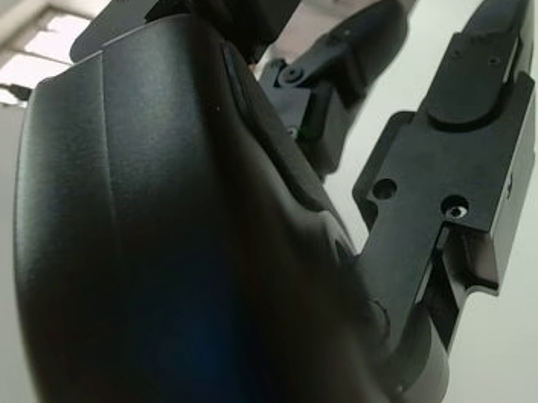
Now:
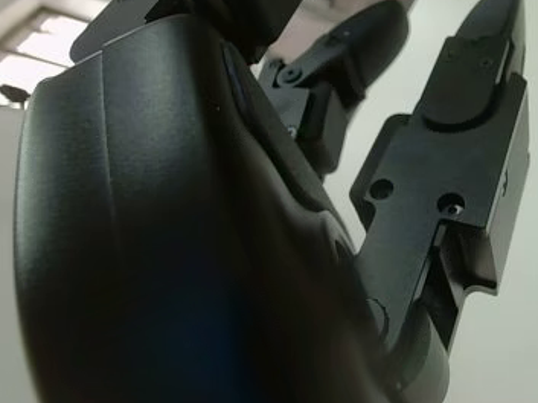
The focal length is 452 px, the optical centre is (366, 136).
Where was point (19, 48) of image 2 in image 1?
[26, 47]
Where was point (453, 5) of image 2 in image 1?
[456, 2]
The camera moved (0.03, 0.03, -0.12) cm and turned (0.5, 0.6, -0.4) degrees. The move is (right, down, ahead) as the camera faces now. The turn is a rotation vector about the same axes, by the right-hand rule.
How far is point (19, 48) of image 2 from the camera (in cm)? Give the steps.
Match in image 1: (26, 47)
Lens distortion: small
With the camera's turn undone = (26, 47) rotated by (-0.5, -0.6, 0.4) degrees = (20, 48)
Shift in x = 20 − 19 = 1 px, too small to triangulate
Depth by eye ≈ 343.3 cm
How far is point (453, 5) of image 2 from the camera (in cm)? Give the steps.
Match in image 1: (456, 2)
Lens distortion: small
With the camera's turn undone = (456, 2) rotated by (-0.5, -0.6, 0.4) degrees = (452, 7)
Shift in y = 7 − 5 = 2 px, too small to triangulate
Depth by eye ≈ 46.6 cm
